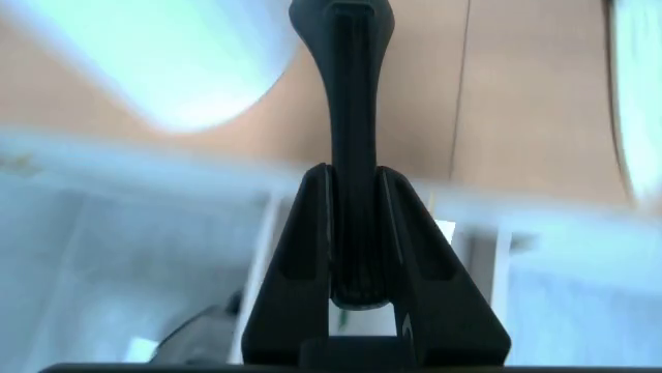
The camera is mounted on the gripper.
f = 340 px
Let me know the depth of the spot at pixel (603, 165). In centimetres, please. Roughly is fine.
The camera is 22cm from the spot at pixel (603, 165).

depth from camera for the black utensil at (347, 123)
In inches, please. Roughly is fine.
Roughly 5in.

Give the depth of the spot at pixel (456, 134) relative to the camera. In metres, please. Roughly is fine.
Depth: 0.23m.

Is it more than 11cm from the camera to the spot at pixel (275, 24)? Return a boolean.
true

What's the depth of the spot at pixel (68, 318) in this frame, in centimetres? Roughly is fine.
It's about 112cm away.

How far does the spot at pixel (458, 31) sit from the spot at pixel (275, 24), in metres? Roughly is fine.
I get 0.14m.

